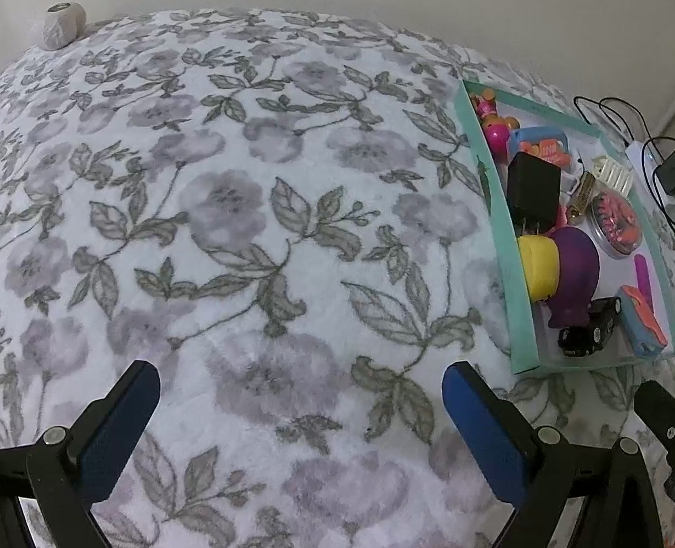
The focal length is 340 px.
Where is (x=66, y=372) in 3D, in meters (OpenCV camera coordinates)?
(-0.177, 0.068, 0.163)

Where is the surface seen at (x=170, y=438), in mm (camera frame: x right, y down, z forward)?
(-93, 96, 160)

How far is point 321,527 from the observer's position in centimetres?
14.9

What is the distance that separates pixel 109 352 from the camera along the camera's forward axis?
175 millimetres

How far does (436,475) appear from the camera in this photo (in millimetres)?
169

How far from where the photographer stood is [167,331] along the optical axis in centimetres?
18.8

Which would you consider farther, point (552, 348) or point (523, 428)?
point (552, 348)

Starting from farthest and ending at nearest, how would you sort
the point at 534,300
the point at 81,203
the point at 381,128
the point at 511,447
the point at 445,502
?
1. the point at 381,128
2. the point at 81,203
3. the point at 534,300
4. the point at 445,502
5. the point at 511,447

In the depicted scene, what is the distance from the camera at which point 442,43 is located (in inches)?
16.01

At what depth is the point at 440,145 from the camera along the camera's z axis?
290mm

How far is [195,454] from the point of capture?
0.16 metres

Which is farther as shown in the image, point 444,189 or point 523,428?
point 444,189

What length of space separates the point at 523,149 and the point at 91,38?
26.90 inches

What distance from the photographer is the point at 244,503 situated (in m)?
0.15

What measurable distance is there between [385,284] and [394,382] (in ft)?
0.21

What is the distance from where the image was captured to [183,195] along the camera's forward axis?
0.23 meters

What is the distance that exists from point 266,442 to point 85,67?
538 mm

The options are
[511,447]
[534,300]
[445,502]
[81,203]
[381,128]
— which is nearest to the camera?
[511,447]

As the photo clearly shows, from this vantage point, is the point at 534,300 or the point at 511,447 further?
the point at 534,300

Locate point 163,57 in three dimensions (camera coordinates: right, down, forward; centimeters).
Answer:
(-21.8, -28.4, 32.9)

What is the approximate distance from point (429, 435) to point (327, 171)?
0.667 feet

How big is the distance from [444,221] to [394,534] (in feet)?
0.72

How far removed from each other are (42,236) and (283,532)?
288 millimetres
